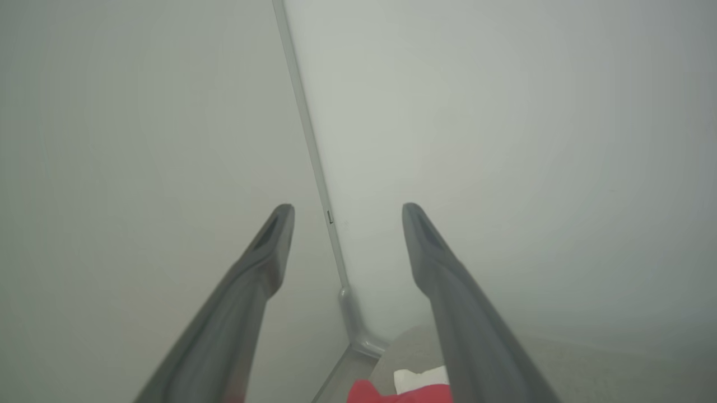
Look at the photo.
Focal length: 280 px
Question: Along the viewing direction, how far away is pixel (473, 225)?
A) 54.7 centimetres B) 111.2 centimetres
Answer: A) 54.7 centimetres

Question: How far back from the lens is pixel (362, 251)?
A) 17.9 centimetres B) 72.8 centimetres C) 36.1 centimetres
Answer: B) 72.8 centimetres

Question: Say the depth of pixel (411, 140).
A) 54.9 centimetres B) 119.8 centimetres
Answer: A) 54.9 centimetres

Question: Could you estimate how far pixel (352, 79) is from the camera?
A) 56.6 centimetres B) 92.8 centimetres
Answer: A) 56.6 centimetres

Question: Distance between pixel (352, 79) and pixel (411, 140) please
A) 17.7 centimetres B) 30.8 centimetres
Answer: A) 17.7 centimetres

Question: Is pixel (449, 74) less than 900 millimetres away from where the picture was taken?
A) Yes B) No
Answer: A) Yes

